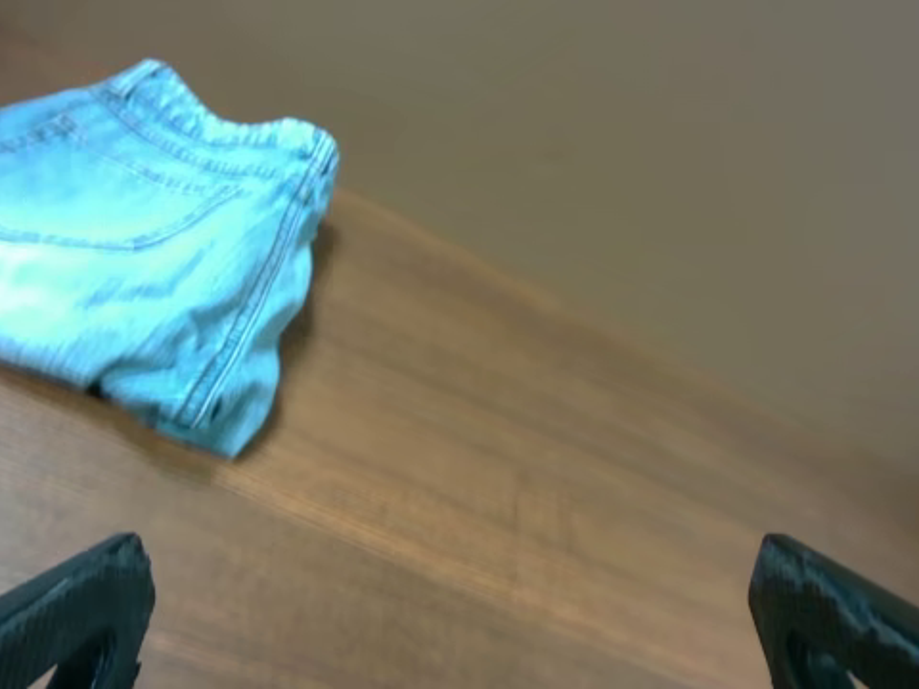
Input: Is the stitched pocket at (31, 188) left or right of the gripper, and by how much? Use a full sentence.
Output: The lateral offset of the stitched pocket from the gripper fingertips is 236 mm to the left.
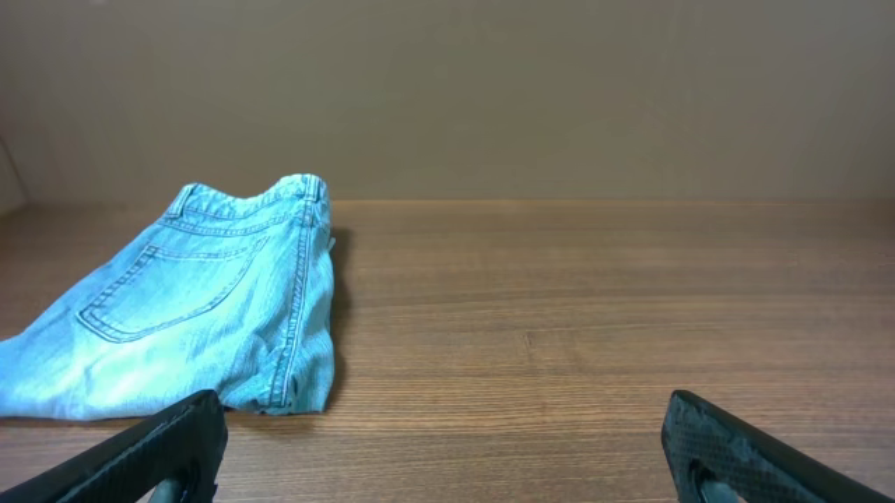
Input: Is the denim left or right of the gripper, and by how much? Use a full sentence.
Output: The lateral offset of the denim from the gripper fingertips is 188 mm to the left.
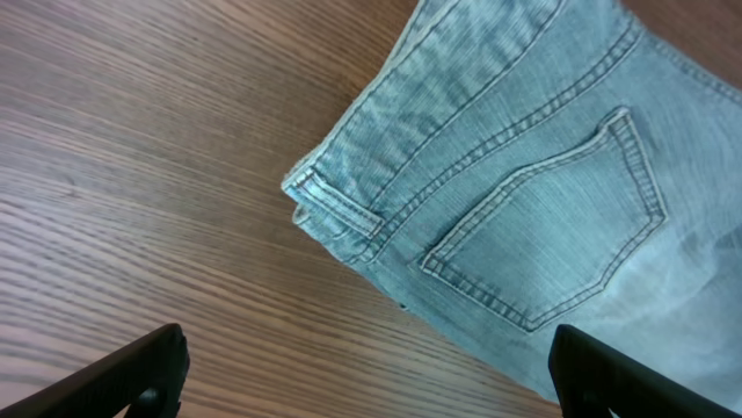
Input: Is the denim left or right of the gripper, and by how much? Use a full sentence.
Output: The lateral offset of the denim from the gripper fingertips is 80 mm to the right.
